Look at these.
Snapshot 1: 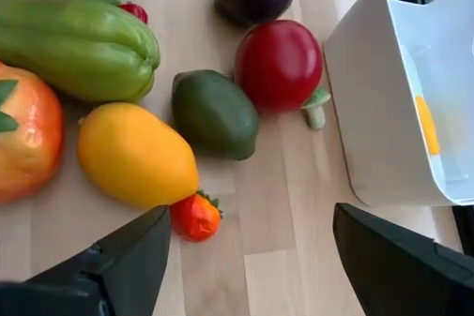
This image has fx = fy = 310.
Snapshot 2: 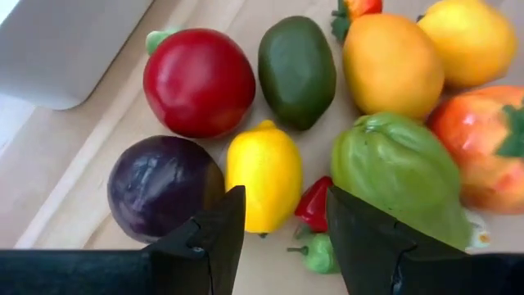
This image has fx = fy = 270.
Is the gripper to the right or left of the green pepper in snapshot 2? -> Left.
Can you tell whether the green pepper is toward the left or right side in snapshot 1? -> Left.
